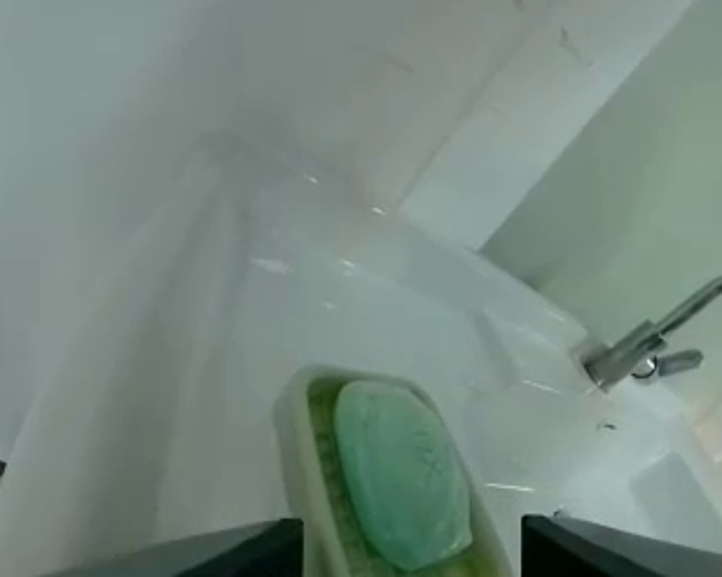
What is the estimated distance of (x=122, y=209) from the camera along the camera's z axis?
0.205m

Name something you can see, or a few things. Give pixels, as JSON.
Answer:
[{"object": "dish", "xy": [391, 517]}]

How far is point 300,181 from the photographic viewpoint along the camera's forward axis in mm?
266

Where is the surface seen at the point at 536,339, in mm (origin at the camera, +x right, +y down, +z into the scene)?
(193, 53, 356)

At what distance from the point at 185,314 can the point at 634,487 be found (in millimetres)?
669

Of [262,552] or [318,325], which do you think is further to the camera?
[318,325]

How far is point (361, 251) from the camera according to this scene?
287 mm

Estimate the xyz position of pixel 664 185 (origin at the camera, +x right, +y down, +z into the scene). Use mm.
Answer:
(460, -182, 431)

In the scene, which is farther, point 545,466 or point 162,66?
point 545,466

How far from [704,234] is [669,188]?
0.161 metres

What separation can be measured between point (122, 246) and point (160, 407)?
0.098 meters

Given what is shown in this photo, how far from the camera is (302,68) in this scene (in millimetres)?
239

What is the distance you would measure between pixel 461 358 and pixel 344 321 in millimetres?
108

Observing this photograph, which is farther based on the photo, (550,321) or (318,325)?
(550,321)

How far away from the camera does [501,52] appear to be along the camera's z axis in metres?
0.235

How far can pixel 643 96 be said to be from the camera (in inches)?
14.40

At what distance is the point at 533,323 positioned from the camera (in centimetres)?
35.3

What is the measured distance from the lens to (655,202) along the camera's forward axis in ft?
1.460
